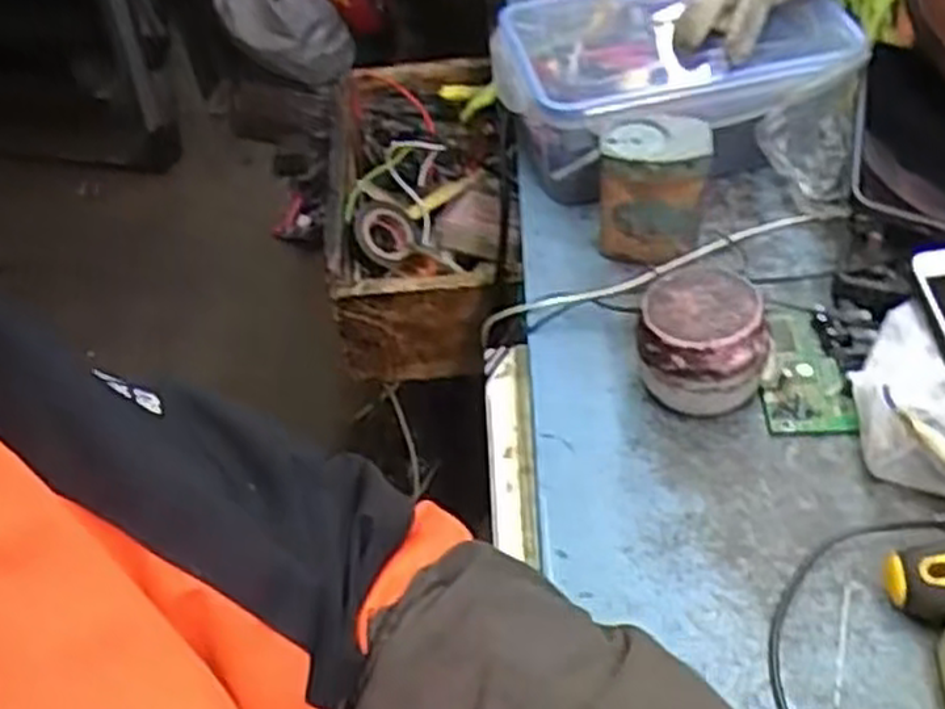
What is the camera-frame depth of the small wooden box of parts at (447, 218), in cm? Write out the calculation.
Edge pixels: (404, 64), (435, 378)
Actual size across the line of sight ~ 26.2 cm
Size in the image = sqrt((435 - 404)**2 + (378 - 64)**2) = 316 px
Focal length ~ 980 px
Depth = focal length * actual size / size in the image = 980 * 26.2 / 316 = 81.3 cm
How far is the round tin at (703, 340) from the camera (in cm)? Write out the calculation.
Edge pixels: (701, 263), (702, 417)
Actual size across the line of sight ~ 7.7 cm
Size in the image = sqrt((702 - 701)**2 + (417 - 263)**2) = 154 px
Depth = focal length * actual size / size in the image = 980 * 7.7 / 154 = 49.0 cm
